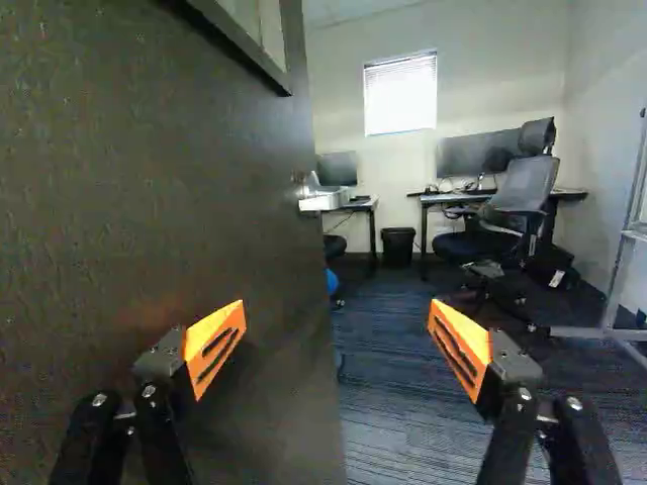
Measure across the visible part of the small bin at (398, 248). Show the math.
Real size ≈ 31.6 cm
Edge pixels: (383, 248), (412, 248)
Size in pixels = 412 - 383 = 29 px
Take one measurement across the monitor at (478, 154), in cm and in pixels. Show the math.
Real size ≈ 34.3 cm
Edge pixels: (476, 134), (481, 171)
Size in pixels = √((481 - 476)² + (171 - 134)²) = 37 px
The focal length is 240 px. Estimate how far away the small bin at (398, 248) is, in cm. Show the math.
Depth = focal length · real size / size in pixels = 240 · 31.6 / 29 = 261.5 cm
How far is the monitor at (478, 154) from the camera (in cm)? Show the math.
Depth = focal length · real size / size in pixels = 240 · 34.3 / 37 = 222.5 cm
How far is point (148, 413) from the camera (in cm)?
9.5
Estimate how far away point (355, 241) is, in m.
3.015
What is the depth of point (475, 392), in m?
0.121
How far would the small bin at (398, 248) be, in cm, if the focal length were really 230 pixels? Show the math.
Depth = focal length · real size / size in pixels = 230 · 31.6 / 29 = 250.6 cm
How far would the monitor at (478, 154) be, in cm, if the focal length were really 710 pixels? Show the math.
Depth = focal length · real size / size in pixels = 710 · 34.3 / 37 = 658.2 cm
